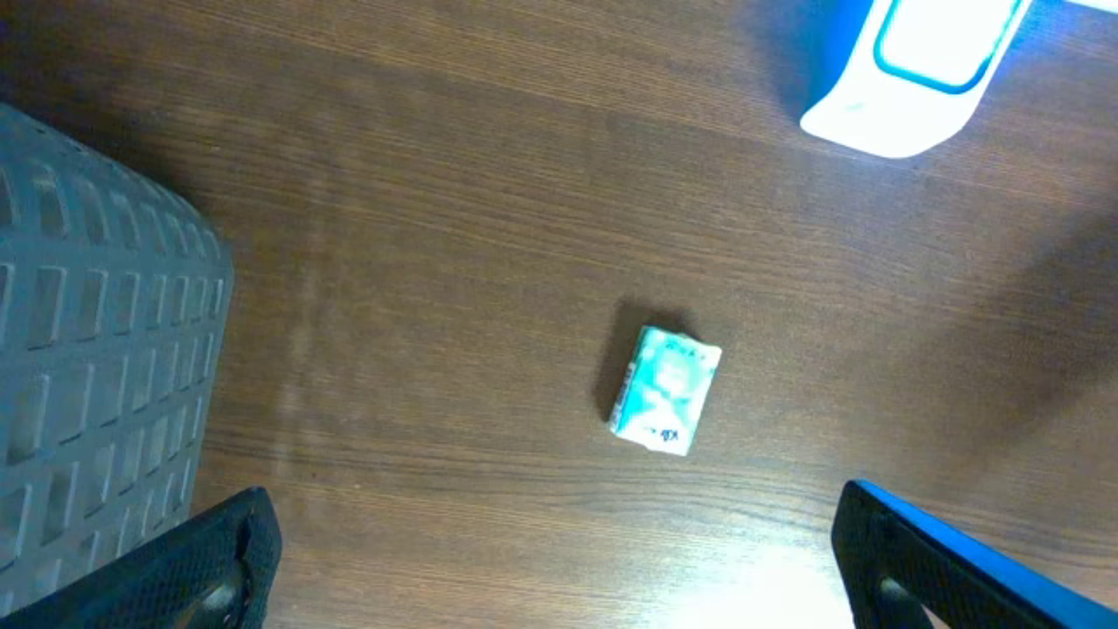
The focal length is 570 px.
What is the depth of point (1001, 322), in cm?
42.3
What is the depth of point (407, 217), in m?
0.38
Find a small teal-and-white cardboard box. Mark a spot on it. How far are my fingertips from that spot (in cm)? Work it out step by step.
Where the fingertips would meet: at (557, 516), depth: about 9.5 cm
Small teal-and-white cardboard box: at (657, 409), depth: about 37.2 cm
Forward = object depth - fingertip depth = 37.2 - 9.5 = 27.7 cm
Right of the fingertips: about 6.3 cm
Down from the fingertips: about 2.8 cm
Total distance = sqrt(forward^2 + right^2 + down^2) = sqrt(27.7^2 + 6.3^2 + 2.8^2) = 28.5 cm
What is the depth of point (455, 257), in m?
0.38
